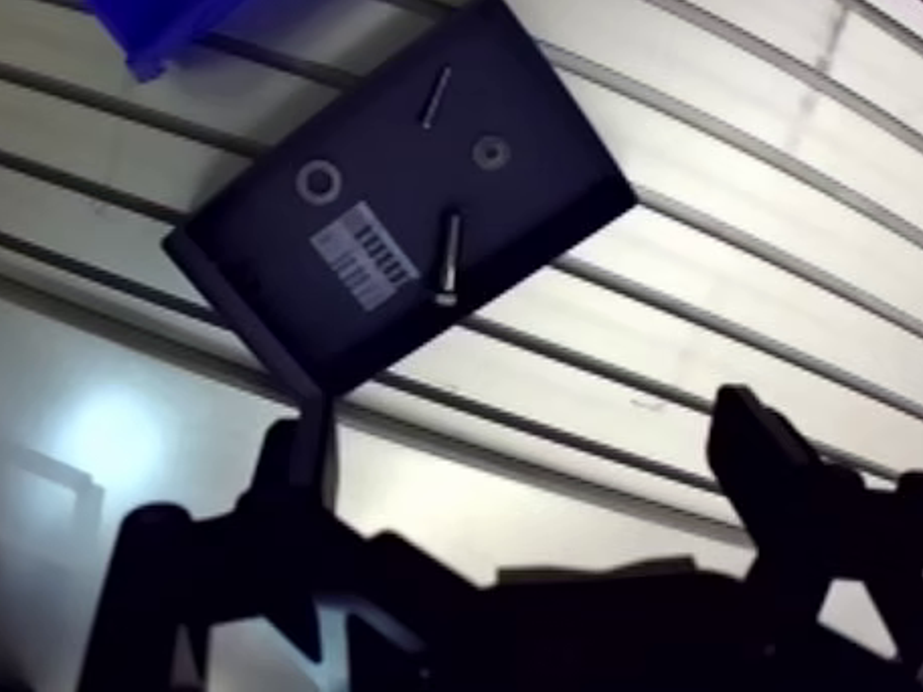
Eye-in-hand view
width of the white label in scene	1.4 inches
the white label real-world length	2.0 inches
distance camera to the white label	16.1 inches
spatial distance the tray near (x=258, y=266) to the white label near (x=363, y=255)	2.3 inches
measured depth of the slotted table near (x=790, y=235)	15.4 inches
